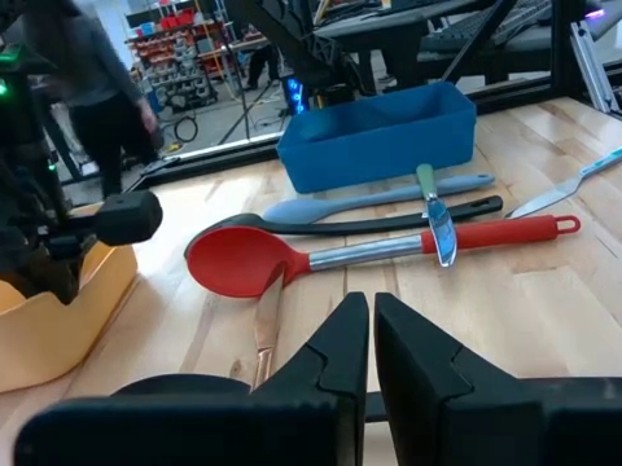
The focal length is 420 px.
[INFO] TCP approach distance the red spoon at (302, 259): 27 cm
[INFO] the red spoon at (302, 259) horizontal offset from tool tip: left 4 cm
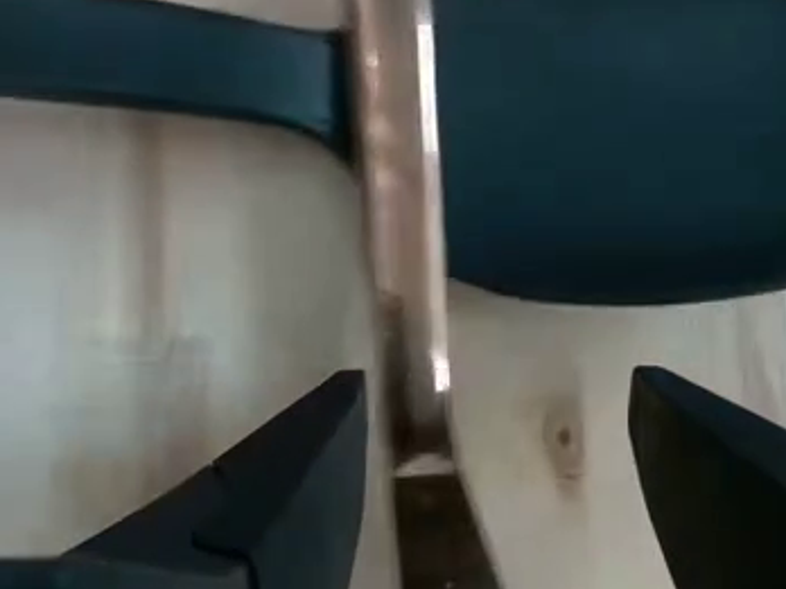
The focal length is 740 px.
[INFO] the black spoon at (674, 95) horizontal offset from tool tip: right 3 cm
